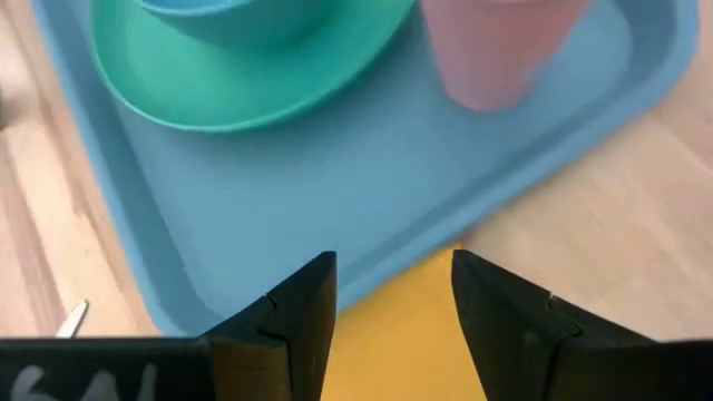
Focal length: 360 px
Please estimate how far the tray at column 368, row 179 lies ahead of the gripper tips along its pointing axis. 0.122 metres
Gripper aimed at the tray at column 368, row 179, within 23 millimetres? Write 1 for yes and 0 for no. 1
